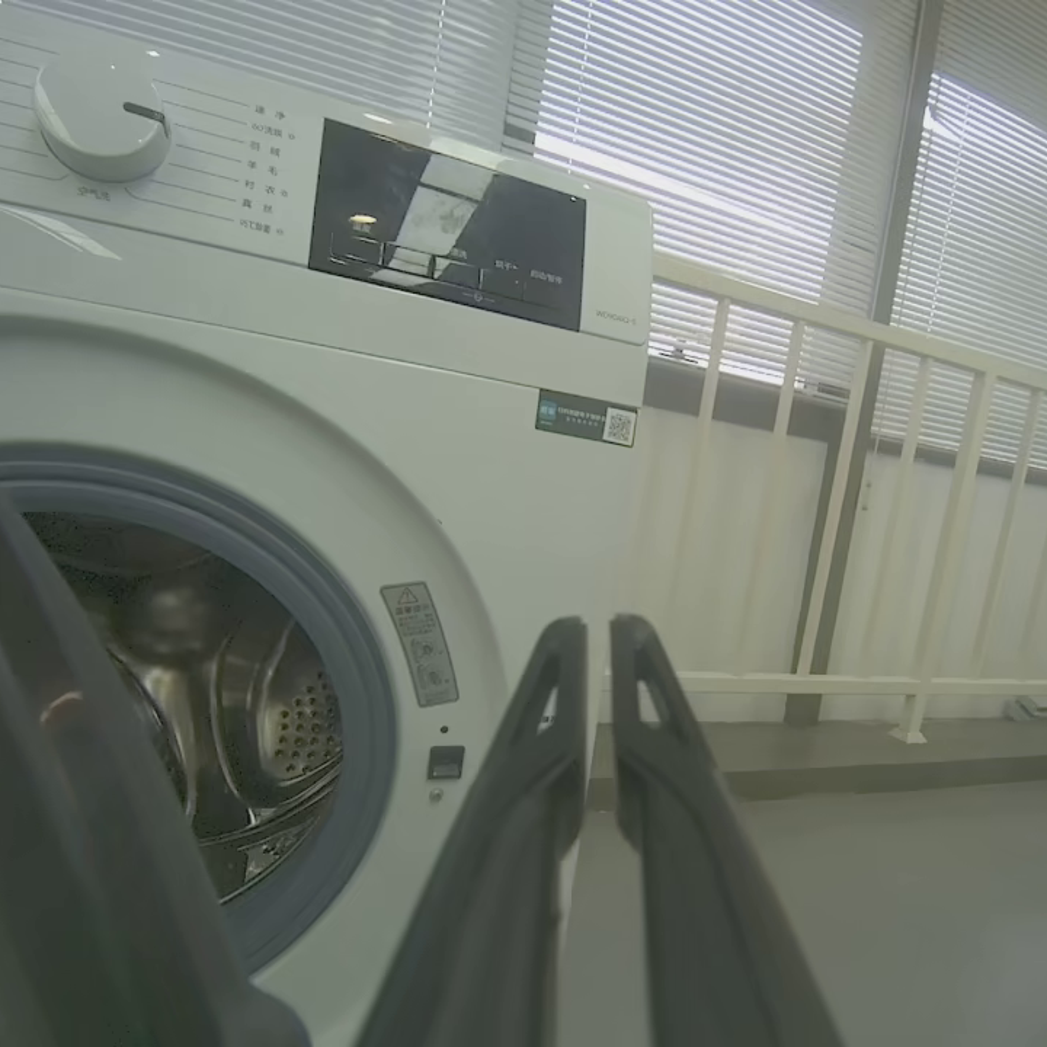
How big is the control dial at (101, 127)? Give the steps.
Actual size ≈ 5.6 cm
Opposite edges: (101, 55), (101, 179)
Apparent size = 179 − 55 = 124 px
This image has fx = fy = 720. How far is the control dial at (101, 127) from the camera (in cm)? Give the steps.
Distance from the camera = focal length × actual size / apparent size = 720 × 5.6 / 124 = 32.5 cm
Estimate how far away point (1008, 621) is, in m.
1.726
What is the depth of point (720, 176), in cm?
135.8
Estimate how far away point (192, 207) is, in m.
0.339
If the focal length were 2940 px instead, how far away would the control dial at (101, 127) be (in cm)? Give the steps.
Distance from the camera = focal length × actual size / apparent size = 2940 × 5.6 / 124 = 132.8 cm
